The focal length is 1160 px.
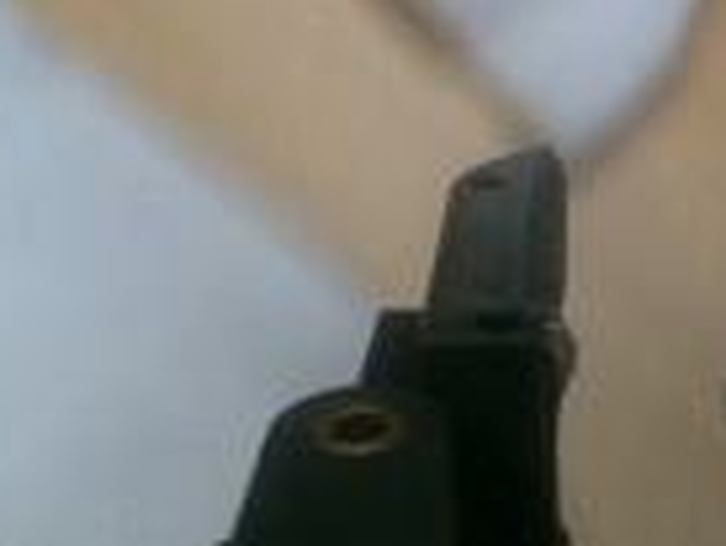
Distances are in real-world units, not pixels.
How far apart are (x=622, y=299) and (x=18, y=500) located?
0.087 meters

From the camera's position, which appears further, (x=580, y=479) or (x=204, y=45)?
(x=204, y=45)

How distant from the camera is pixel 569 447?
0.162 m

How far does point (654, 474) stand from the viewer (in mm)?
161

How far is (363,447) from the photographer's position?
0.235ft

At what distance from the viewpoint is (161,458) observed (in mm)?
160

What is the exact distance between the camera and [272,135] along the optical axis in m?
0.180

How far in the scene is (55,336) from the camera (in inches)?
6.51

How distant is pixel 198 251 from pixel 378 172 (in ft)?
0.097

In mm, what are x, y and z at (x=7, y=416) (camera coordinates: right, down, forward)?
(-46, 19, 162)

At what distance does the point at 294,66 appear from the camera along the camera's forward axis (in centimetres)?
18.4

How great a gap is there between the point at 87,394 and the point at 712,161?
9.9cm

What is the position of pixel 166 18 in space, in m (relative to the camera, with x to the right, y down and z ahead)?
(-0.030, -0.041, 0.187)

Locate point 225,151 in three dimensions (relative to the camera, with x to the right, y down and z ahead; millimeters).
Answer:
(-20, -19, 179)

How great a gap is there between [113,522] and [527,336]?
0.312ft

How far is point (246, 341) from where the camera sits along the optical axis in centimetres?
16.4

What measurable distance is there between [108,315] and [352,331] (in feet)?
0.110

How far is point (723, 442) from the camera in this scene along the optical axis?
16.2 centimetres

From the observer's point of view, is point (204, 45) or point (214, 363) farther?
point (204, 45)

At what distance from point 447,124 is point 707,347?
0.173ft
